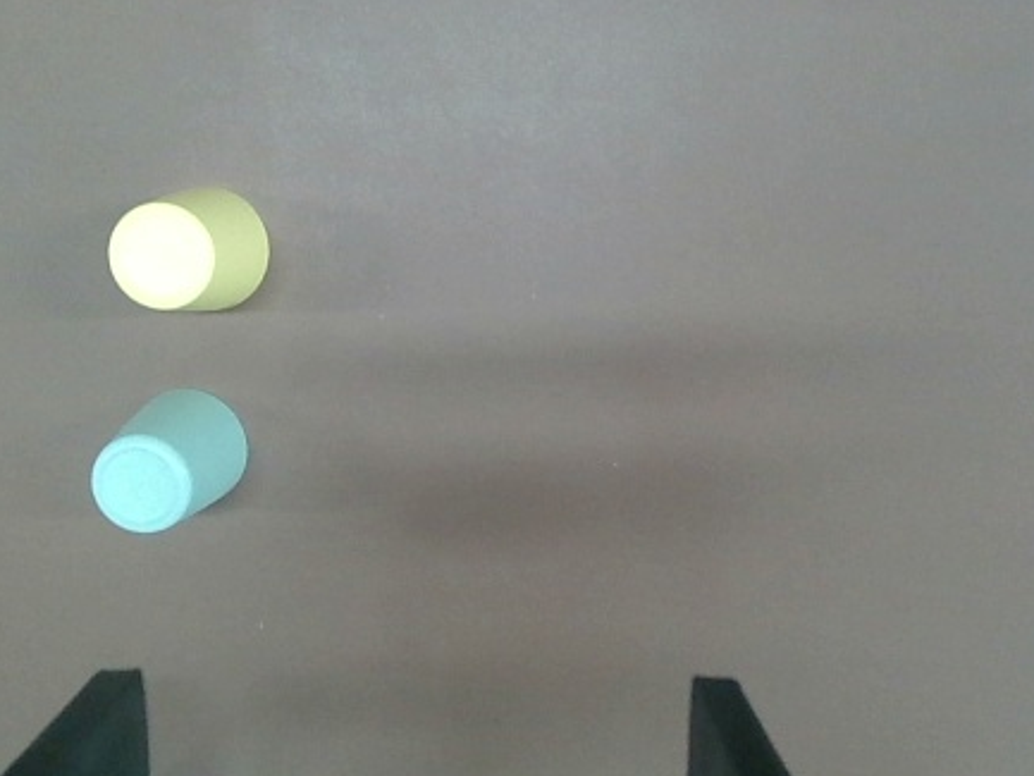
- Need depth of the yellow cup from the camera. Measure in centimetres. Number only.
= 48.4
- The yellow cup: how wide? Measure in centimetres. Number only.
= 6.5
